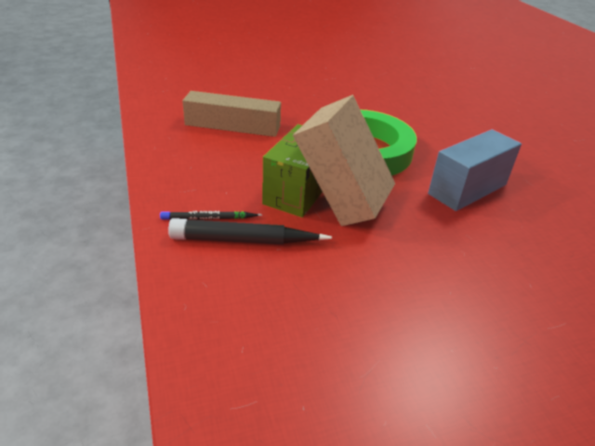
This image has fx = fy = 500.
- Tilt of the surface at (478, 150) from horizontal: 0 degrees
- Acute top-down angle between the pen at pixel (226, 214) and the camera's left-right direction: 5 degrees
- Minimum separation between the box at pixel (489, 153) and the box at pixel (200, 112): 19.0cm
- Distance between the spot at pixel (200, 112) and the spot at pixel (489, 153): 32.2cm
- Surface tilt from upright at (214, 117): 0 degrees
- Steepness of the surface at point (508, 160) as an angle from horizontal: 90 degrees
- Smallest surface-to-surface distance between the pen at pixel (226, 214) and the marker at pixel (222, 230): 1.4cm
